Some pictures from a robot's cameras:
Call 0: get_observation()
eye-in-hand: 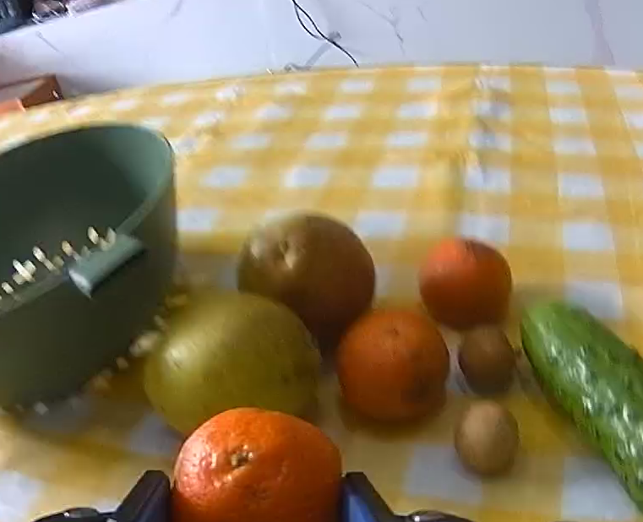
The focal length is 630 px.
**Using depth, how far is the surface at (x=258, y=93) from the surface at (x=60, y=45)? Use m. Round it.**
1.7 m

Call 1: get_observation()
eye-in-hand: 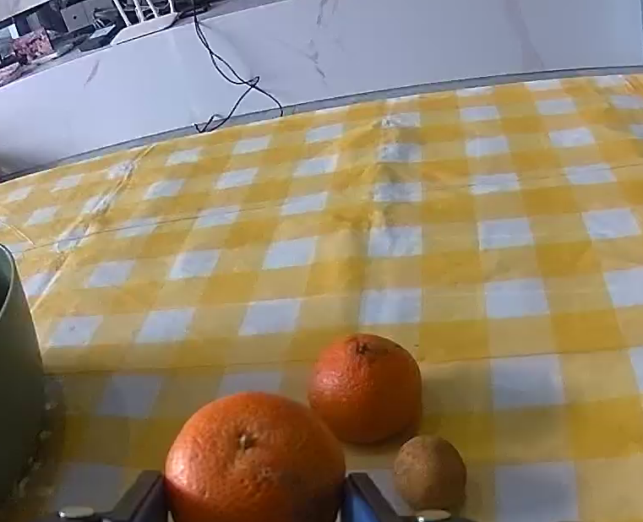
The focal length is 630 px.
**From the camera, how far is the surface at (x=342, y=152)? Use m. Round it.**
0.5 m

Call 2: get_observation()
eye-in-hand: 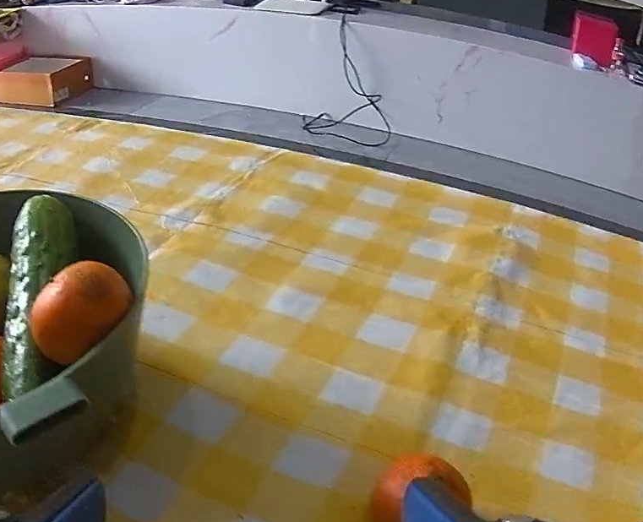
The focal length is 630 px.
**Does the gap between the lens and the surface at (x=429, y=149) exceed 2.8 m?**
no

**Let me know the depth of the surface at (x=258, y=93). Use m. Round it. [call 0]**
0.6 m

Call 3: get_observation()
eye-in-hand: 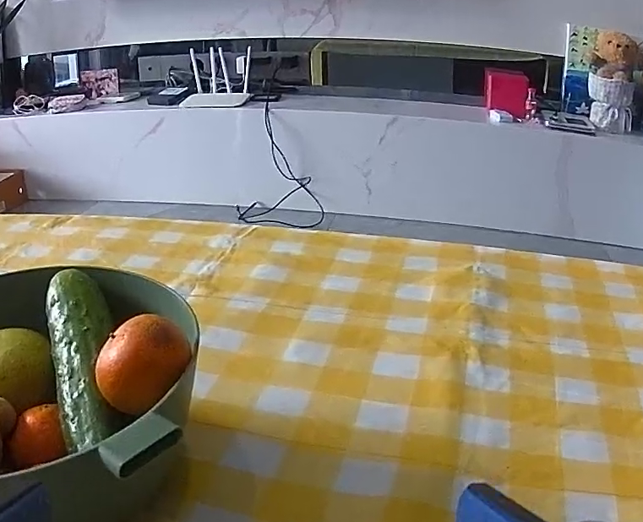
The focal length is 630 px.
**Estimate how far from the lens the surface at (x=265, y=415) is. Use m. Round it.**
0.4 m

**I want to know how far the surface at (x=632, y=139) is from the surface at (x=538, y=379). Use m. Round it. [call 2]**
1.4 m

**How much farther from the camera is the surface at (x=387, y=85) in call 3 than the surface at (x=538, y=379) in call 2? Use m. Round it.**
1.6 m

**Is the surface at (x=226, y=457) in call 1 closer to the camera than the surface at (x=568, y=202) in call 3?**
yes

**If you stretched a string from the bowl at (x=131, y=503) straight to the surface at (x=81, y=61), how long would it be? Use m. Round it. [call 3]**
2.2 m

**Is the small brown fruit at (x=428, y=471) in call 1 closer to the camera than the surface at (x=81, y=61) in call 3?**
yes

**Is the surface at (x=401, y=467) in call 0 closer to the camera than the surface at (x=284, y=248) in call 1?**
yes

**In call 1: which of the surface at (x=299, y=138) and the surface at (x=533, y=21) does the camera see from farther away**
the surface at (x=533, y=21)

